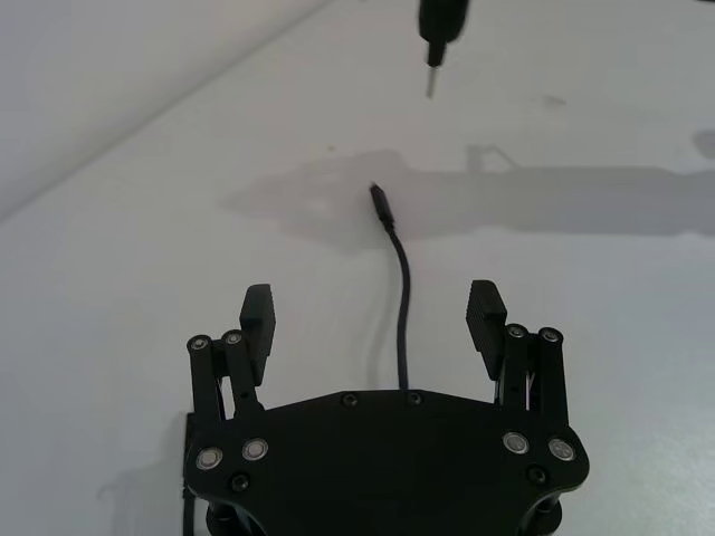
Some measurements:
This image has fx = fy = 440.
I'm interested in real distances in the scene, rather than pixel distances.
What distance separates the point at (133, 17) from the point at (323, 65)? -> 0.187 m.
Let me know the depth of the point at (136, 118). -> 0.422 m.
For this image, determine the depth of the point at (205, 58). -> 0.466 m.
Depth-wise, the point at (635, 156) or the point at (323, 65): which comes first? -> The point at (635, 156).
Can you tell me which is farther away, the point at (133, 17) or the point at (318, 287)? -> The point at (133, 17).
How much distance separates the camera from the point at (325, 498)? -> 0.091 m.
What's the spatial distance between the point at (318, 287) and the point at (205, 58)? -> 0.327 m.
